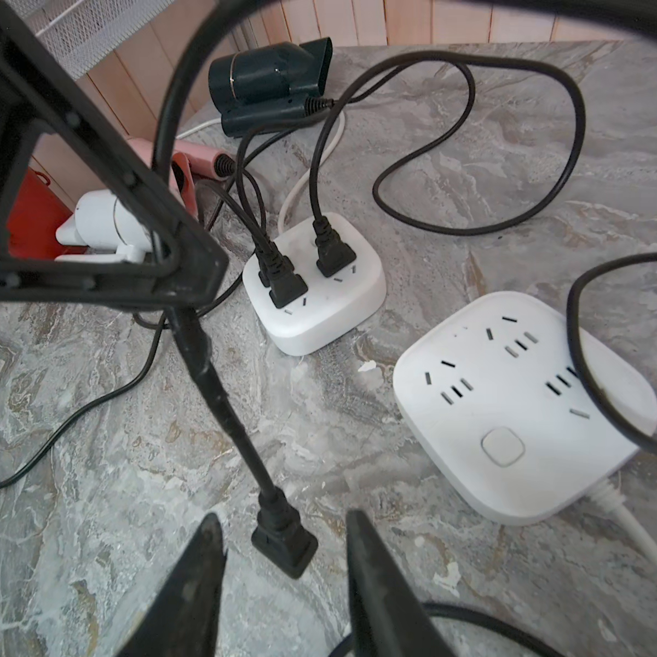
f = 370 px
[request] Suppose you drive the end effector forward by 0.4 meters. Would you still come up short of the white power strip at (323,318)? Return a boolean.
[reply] false
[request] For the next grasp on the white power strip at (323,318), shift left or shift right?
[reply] right
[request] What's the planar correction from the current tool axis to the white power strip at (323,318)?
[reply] 0.023 meters to the right, 0.023 meters down
